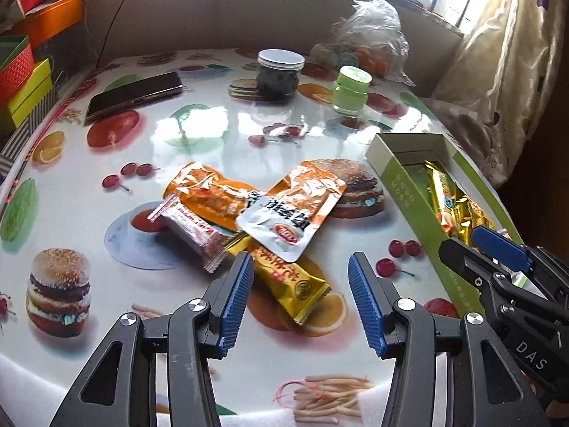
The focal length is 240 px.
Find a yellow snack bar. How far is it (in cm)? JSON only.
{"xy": [291, 283], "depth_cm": 16.1}
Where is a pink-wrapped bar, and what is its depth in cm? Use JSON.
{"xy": [191, 228], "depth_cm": 16.9}
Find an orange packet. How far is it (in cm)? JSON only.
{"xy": [206, 194], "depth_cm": 20.4}
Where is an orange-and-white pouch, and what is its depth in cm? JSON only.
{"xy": [291, 208], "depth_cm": 20.1}
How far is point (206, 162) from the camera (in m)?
0.238
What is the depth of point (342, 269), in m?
0.195
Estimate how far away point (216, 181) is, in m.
0.217
